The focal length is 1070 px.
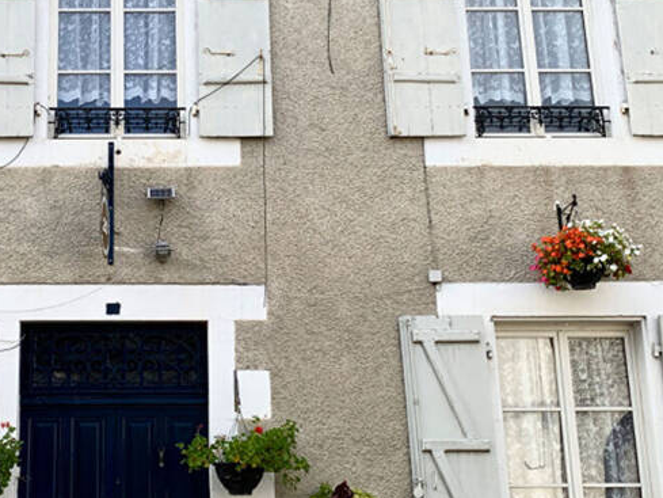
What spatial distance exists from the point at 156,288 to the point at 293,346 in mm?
918

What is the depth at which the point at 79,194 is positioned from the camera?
6630 mm

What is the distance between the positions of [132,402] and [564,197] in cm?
305

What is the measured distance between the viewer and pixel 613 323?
280 inches

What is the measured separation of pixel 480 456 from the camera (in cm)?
660

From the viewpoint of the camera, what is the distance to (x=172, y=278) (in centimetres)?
662

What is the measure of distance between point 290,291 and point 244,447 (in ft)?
3.48

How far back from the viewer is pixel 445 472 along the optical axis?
21.4 ft

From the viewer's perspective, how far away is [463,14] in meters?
7.34

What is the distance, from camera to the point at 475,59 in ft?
24.4

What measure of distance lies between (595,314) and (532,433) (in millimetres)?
842

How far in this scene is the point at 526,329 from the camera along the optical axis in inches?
276

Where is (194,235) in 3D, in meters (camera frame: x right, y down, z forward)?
(-0.86, -0.09, 6.69)

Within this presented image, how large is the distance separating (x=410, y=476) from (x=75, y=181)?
274 cm

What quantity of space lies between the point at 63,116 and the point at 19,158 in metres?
0.43

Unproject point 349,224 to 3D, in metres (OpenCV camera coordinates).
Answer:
(0.10, -0.16, 6.85)

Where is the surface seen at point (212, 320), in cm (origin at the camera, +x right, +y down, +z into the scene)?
(-74, 44, 658)

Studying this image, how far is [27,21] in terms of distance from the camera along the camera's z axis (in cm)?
679
